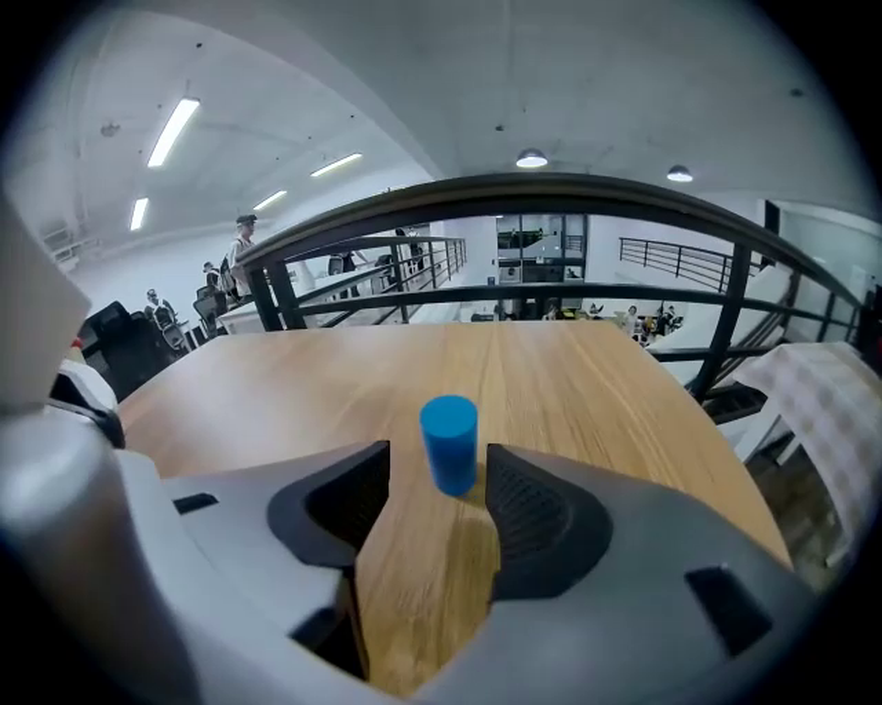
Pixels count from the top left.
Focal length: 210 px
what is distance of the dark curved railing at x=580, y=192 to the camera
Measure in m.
0.299 m
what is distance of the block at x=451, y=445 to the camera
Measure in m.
0.095 m
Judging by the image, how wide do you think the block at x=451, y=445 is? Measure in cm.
2.6 cm
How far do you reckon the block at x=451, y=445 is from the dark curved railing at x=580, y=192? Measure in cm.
48.6 cm
